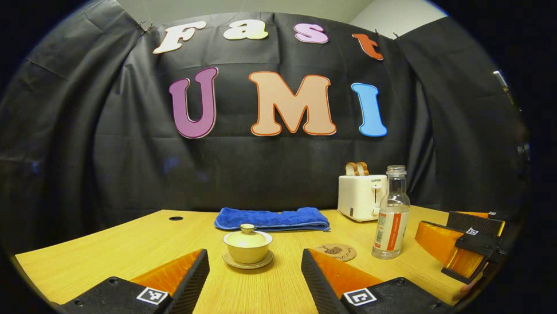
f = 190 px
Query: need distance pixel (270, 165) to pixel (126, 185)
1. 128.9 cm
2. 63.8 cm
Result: 2. 63.8 cm
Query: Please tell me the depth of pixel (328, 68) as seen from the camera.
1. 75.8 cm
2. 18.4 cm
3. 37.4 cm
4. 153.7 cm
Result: 1. 75.8 cm
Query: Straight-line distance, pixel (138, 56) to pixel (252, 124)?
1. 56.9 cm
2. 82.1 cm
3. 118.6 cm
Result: 2. 82.1 cm
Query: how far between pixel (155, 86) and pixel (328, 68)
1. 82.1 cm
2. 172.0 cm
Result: 1. 82.1 cm
